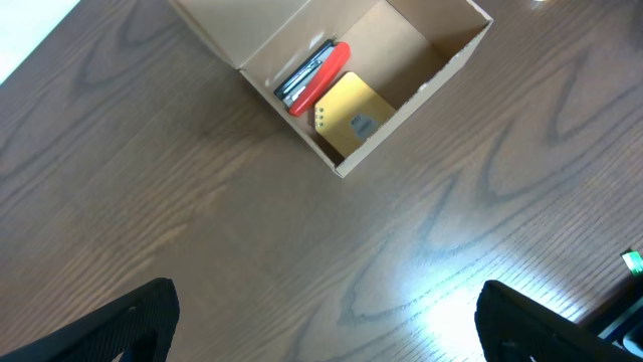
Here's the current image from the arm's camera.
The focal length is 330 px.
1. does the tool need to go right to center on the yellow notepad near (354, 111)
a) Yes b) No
a
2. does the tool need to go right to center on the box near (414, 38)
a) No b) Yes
b
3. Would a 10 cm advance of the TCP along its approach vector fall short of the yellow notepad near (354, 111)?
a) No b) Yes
b
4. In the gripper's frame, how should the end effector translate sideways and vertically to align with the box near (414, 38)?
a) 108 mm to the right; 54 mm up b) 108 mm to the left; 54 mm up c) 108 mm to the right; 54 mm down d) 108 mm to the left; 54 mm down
a
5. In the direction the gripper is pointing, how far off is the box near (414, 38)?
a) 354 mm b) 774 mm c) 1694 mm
a
